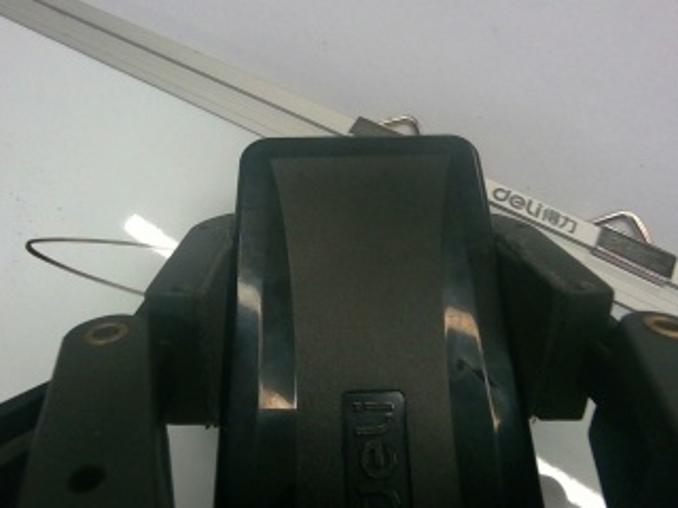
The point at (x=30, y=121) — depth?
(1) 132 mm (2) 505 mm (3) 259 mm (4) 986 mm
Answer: (1) 132 mm
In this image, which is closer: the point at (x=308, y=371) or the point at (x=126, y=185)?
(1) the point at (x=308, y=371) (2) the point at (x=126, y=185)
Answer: (1) the point at (x=308, y=371)
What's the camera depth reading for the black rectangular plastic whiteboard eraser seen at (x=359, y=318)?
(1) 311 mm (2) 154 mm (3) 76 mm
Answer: (3) 76 mm
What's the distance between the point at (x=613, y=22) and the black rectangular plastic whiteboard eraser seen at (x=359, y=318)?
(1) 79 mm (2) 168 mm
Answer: (2) 168 mm
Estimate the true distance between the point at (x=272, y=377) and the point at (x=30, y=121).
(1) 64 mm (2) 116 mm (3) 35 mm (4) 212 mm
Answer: (2) 116 mm
